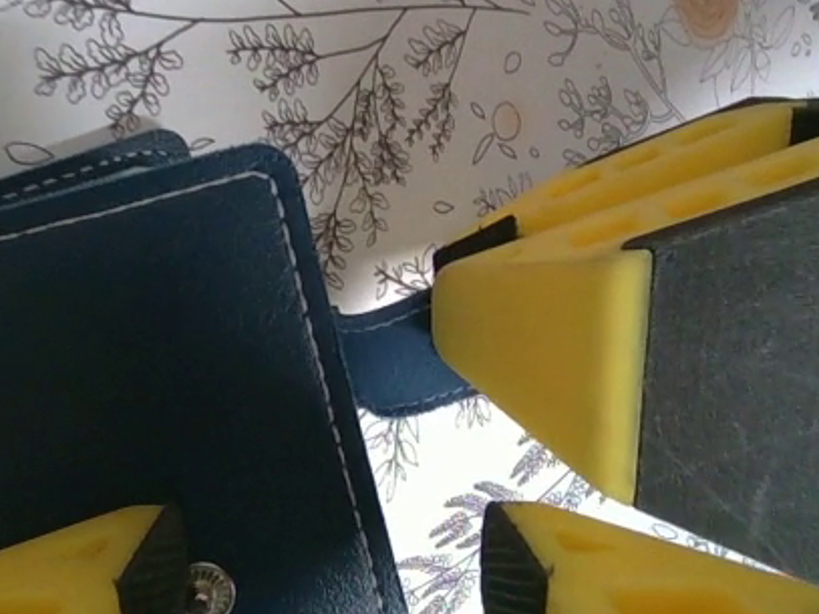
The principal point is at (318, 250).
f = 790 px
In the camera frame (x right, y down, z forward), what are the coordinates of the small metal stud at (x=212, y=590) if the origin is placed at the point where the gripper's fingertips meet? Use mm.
(-16, 10, 7)

